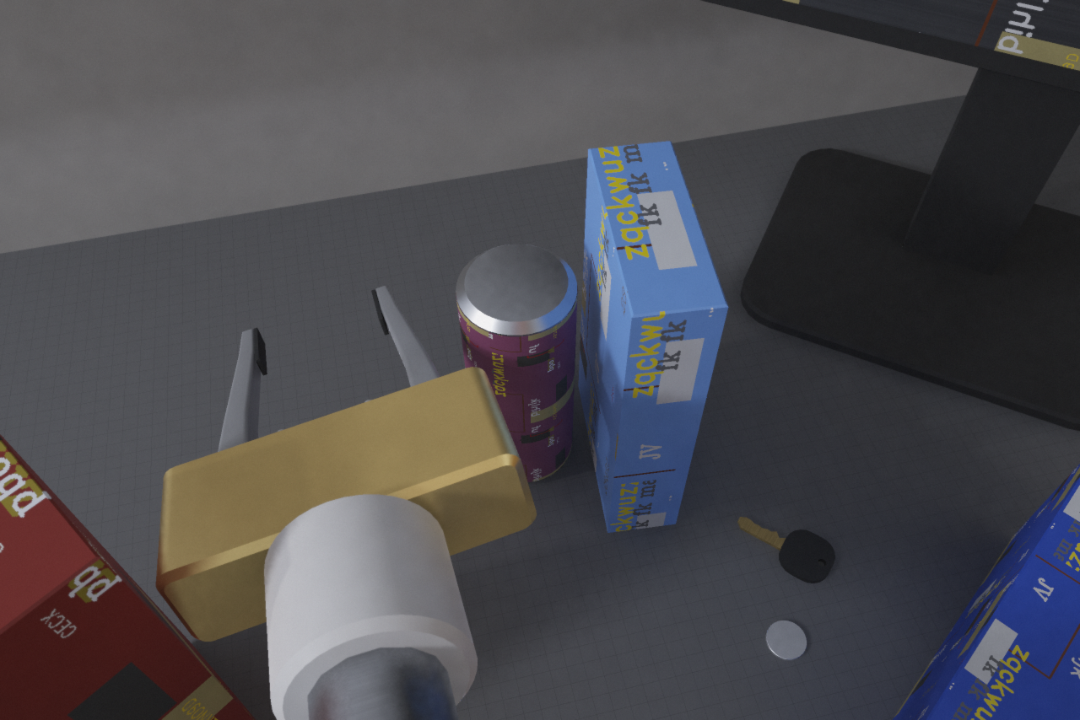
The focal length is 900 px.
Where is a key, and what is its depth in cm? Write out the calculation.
Pixel: (796, 550)
Edge pixels: (737, 521), (830, 568)
Size in the image = √((830 − 737)² + (568 − 521)²) = 104 px
Real size ≈ 5.0 cm
Depth = focal length × real size / size in the image = 900 × 5.0 / 104 = 43.3 cm
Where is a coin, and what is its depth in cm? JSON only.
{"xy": [785, 640], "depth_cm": 42.7}
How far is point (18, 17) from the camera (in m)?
0.56
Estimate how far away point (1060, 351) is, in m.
0.52
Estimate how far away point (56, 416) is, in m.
0.51
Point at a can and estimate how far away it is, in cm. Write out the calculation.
Pixel: (524, 346)
Edge pixels: (465, 363), (575, 363)
Size in the image = 575 − 465 = 110 px
Real size ≈ 5.0 cm
Depth = focal length × real size / size in the image = 900 × 5.0 / 110 = 40.9 cm
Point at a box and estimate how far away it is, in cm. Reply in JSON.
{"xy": [645, 331], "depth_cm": 33.2}
